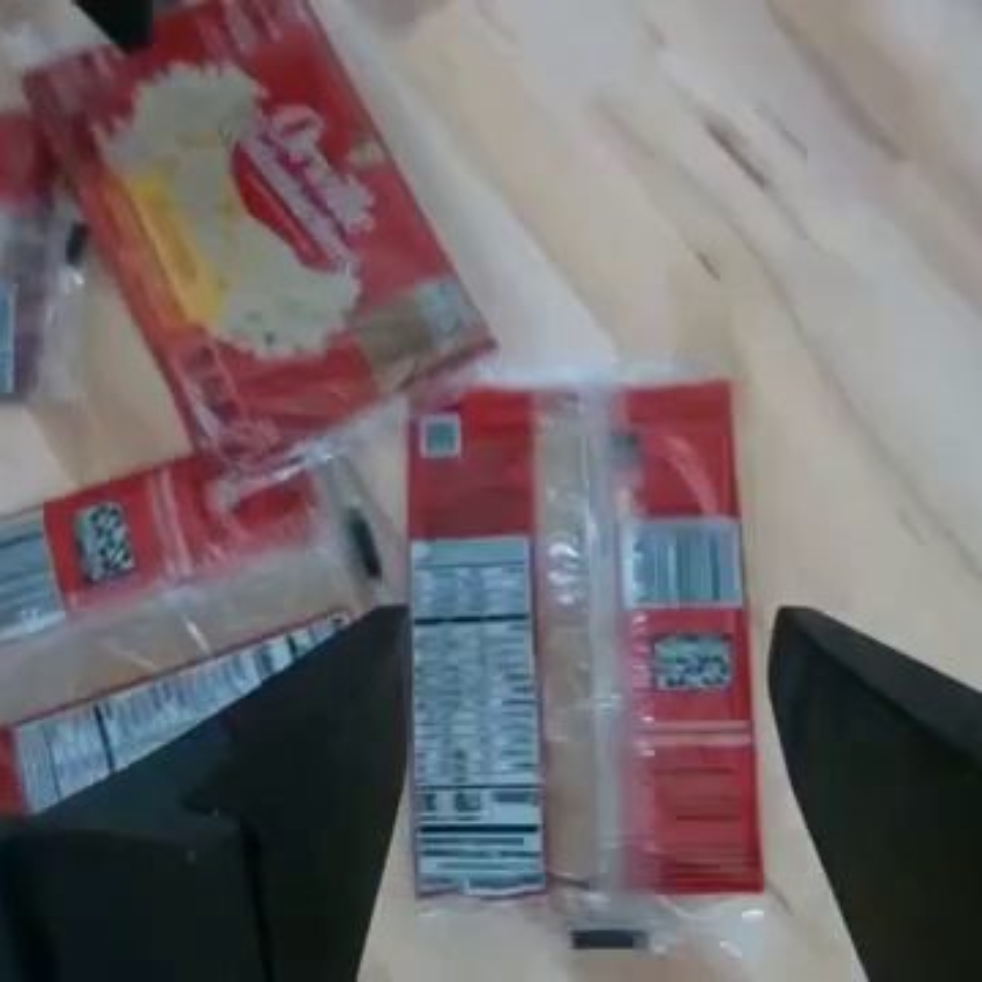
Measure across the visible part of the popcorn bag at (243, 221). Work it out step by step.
Actual size ≈ 10.3 cm
Opposite edges: (120, 282), (386, 151)
Size in pixels = √((386 − 120)² + (282 − 151)²) = 297 px
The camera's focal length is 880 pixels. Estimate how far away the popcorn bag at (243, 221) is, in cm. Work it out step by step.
Distance from the camera = focal length × actual size / size in pixels = 880 × 10.3 / 297 = 30.5 cm
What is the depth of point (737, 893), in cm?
25.5
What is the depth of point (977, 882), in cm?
6.6
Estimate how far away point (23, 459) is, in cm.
29.2
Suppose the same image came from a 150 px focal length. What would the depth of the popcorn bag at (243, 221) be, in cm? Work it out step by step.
Distance from the camera = focal length × actual size / size in pixels = 150 × 10.3 / 297 = 5.2 cm
